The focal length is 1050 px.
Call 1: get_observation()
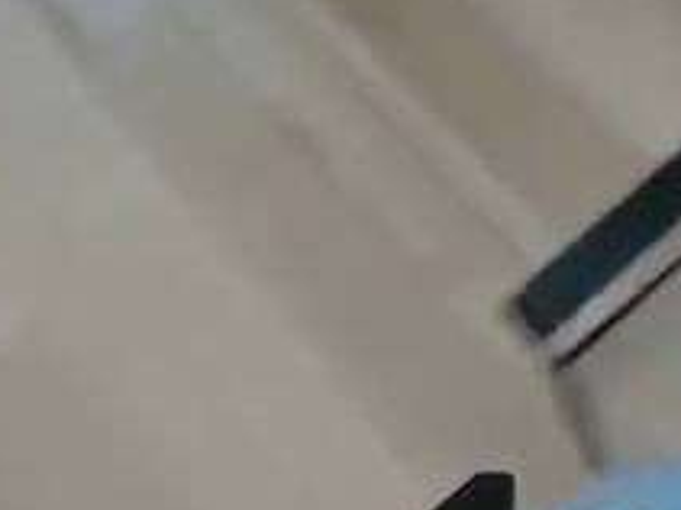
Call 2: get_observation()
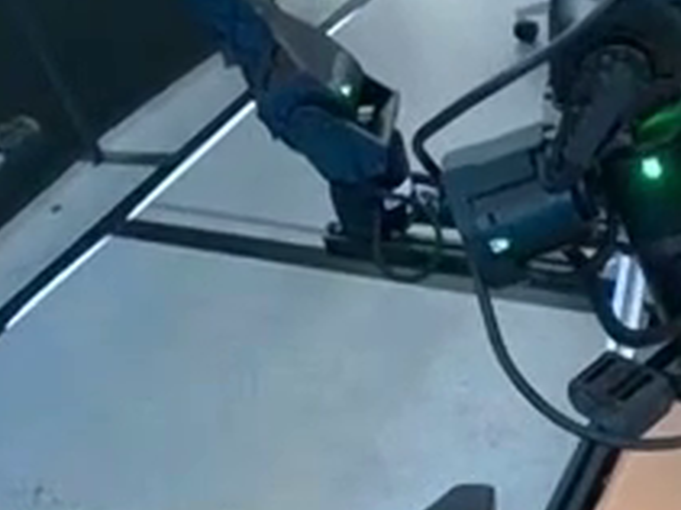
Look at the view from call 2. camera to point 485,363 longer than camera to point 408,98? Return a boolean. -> False
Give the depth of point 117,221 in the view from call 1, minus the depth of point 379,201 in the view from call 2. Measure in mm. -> -356
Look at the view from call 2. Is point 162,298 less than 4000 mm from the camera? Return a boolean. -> True
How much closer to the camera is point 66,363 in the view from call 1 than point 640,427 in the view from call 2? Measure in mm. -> 90
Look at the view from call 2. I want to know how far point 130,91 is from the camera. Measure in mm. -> 3227
